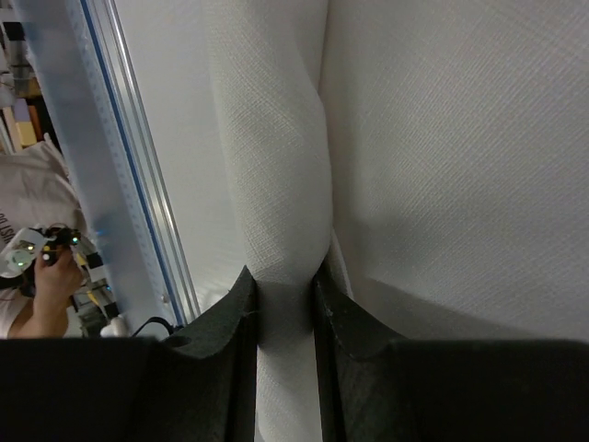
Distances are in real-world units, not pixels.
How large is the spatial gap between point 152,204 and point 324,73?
0.810 ft

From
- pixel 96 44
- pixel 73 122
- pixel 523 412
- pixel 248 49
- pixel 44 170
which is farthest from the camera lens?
pixel 44 170

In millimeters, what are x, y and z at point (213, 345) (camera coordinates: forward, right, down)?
(71, -16, 24)

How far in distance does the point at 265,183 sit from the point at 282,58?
0.04m

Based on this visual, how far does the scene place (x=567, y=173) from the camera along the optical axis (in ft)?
0.24

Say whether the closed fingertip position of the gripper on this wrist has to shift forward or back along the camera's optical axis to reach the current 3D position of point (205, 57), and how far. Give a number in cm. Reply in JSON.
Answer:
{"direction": "forward", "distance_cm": 2.3}

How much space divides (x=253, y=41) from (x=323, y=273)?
79 mm

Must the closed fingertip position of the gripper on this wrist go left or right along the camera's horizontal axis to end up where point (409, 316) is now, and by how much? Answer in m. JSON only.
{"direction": "right", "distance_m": 0.041}

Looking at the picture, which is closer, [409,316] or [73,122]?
[409,316]

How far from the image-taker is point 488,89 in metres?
0.08

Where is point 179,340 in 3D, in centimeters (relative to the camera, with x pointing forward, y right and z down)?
(7.5, -2.4, 2.5)

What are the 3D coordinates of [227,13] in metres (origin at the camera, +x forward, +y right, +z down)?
(0.108, -0.020, -0.063)

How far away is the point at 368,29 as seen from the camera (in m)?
0.10

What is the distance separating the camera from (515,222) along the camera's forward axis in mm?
84

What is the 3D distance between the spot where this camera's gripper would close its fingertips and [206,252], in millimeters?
120

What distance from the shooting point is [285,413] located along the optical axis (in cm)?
13.6

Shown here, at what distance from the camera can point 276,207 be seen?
11.5cm

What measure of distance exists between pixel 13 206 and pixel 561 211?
1322mm

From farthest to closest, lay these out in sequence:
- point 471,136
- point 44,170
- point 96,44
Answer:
point 44,170
point 96,44
point 471,136

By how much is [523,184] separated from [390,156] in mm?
36

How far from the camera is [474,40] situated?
0.08m

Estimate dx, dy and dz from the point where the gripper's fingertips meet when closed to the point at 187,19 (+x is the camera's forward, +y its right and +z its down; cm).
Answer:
(2.6, -5.0, -12.0)

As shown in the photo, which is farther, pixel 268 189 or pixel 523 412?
pixel 268 189

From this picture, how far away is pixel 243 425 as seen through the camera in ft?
0.28

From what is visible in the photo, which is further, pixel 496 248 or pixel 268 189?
pixel 268 189

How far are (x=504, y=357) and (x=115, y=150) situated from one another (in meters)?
0.39

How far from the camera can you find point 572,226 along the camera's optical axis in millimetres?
75
